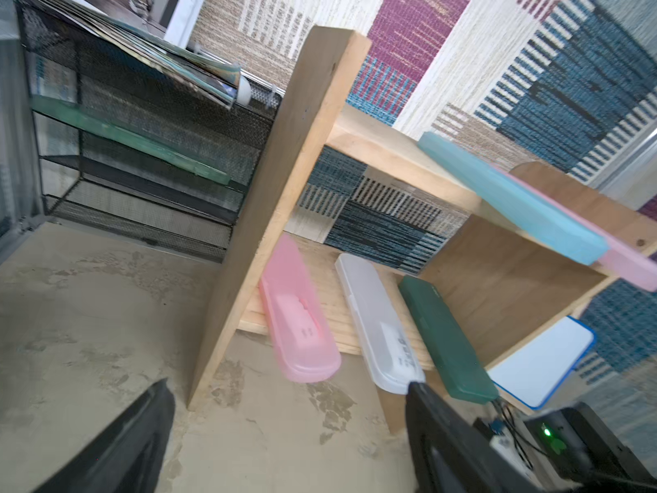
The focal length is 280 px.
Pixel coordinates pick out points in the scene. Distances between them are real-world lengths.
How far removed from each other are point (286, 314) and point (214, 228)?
382mm

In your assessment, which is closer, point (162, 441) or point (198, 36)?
point (162, 441)

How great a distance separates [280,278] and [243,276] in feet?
0.279

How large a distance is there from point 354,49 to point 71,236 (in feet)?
2.064

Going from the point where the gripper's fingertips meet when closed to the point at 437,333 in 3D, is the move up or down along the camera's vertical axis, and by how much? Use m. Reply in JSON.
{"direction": "down", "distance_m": 0.074}

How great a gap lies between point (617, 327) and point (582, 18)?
0.589m

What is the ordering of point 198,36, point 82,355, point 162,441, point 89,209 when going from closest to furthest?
point 162,441 → point 82,355 → point 198,36 → point 89,209

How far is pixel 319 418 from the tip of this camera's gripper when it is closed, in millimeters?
469

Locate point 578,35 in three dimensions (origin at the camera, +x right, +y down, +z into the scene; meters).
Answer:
(0.439, -0.351, 0.546)

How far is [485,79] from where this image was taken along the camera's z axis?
1.827ft

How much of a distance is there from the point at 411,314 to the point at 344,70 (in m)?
0.393

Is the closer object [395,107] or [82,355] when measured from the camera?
[82,355]

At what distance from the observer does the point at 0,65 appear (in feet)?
1.153

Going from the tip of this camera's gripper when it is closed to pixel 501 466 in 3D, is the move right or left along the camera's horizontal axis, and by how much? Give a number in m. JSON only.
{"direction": "right", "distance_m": 0.051}

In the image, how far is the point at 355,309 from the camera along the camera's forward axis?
399mm

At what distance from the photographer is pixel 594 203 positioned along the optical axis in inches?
15.26

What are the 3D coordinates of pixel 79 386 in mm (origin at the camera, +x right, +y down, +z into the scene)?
(-345, 182, 342)

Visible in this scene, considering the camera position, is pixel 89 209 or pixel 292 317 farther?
pixel 89 209

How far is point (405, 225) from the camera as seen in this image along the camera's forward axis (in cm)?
75.3

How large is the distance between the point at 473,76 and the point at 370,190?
0.893 ft

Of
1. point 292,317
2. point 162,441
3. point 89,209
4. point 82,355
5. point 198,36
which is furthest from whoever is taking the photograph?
point 89,209

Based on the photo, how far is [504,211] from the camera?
9.49 inches

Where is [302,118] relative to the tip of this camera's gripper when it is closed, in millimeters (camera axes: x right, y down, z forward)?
(-10, -148, 129)

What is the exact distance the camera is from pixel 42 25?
27.3 cm

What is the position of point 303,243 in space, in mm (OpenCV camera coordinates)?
(-47, -5, 478)

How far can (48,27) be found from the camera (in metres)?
0.277

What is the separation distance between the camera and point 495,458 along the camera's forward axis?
0.070m
